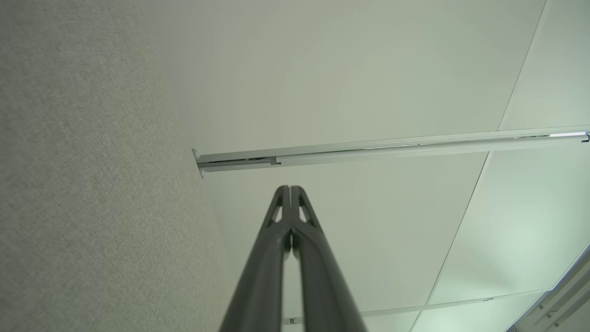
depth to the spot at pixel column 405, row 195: 87 cm.
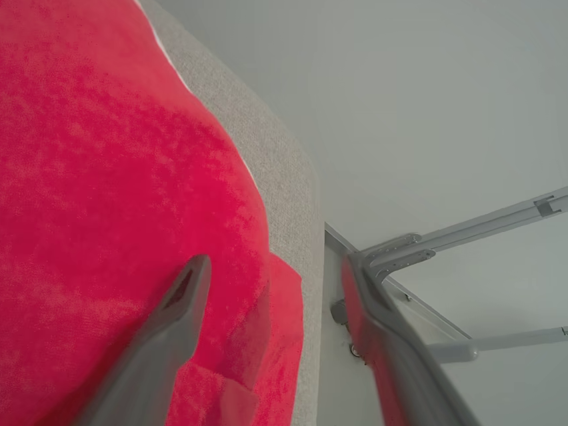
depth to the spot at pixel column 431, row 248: 78 cm.
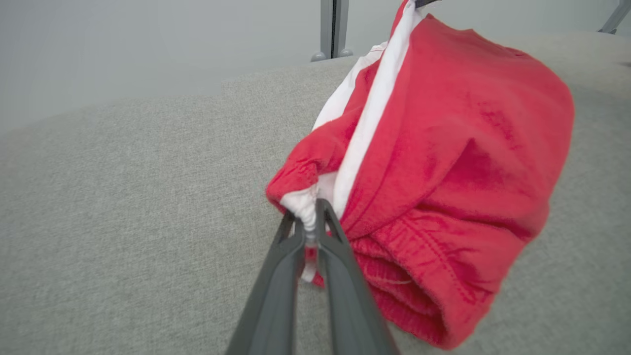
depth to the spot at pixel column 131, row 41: 47 cm.
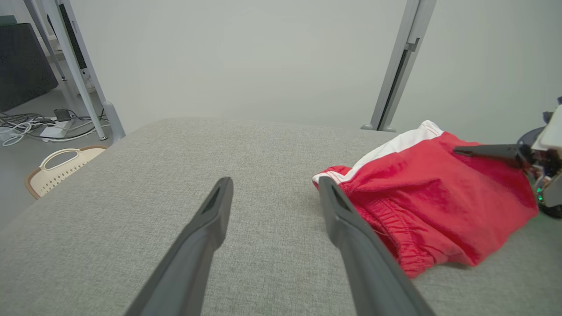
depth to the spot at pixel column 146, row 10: 60 cm.
